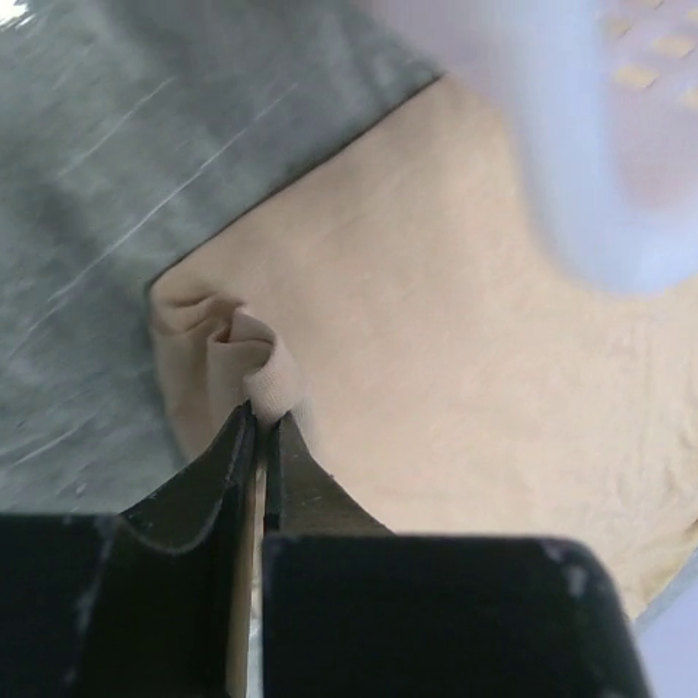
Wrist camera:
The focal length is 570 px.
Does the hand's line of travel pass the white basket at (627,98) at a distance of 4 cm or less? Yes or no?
No
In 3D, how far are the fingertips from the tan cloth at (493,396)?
17.3 cm
